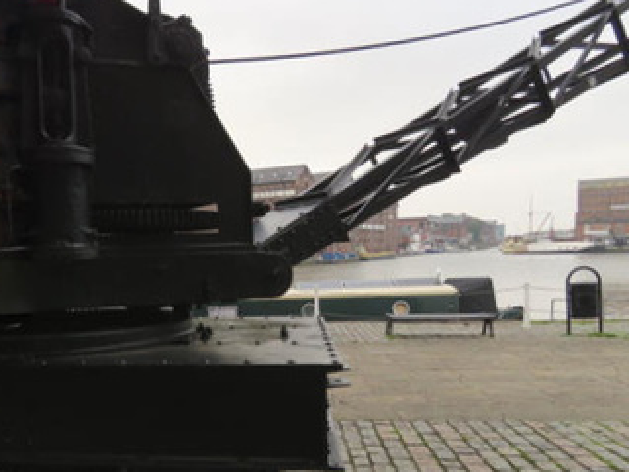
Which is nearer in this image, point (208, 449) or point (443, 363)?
point (208, 449)

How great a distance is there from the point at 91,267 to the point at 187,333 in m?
0.86

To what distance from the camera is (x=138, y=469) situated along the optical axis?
2.83 metres

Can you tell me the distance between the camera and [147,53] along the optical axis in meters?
2.80

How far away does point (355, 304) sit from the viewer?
1489cm

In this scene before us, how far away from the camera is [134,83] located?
9.21 ft

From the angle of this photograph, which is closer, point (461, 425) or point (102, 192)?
point (102, 192)

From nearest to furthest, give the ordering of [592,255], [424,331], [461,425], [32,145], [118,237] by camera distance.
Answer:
[32,145]
[118,237]
[461,425]
[424,331]
[592,255]

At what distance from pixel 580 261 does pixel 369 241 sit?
23.6 metres

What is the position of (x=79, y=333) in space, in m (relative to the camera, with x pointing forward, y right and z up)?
(2.91, -1.21, -0.50)

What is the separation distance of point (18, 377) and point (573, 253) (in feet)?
226

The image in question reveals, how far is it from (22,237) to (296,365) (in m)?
1.38

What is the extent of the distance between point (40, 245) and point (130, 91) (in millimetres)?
897

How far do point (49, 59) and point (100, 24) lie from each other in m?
0.41

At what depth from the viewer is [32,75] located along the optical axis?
247 centimetres

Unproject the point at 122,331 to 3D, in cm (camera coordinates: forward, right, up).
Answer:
(303, -102, -50)

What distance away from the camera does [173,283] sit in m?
2.92

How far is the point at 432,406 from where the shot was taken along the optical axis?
660cm

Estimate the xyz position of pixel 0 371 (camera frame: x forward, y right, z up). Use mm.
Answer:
(2567, -1438, -622)

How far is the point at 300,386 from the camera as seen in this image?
8.88 ft

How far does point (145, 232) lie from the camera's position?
2909 mm

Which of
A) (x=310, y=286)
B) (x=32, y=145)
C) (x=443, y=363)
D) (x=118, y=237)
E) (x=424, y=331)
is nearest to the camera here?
(x=32, y=145)
